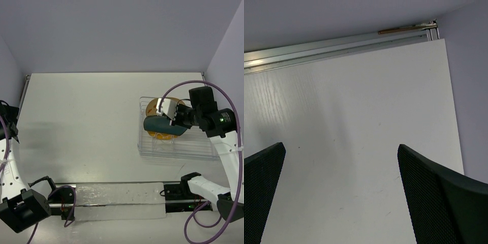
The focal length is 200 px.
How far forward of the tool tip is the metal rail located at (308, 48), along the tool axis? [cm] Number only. 26.6
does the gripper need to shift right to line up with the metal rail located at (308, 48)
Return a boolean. false
